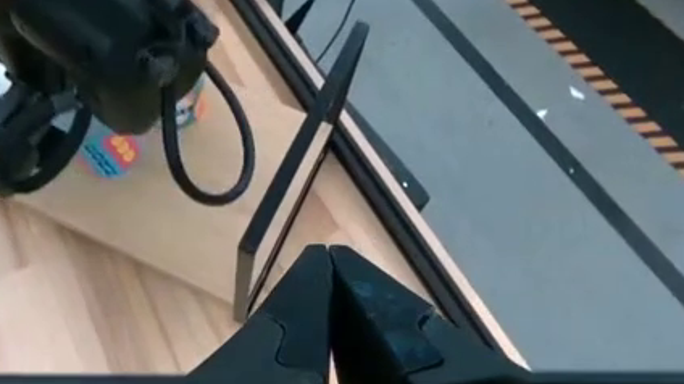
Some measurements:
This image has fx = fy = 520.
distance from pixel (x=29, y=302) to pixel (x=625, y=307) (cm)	152
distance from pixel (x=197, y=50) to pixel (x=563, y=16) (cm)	212
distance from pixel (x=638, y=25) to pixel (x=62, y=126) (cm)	228
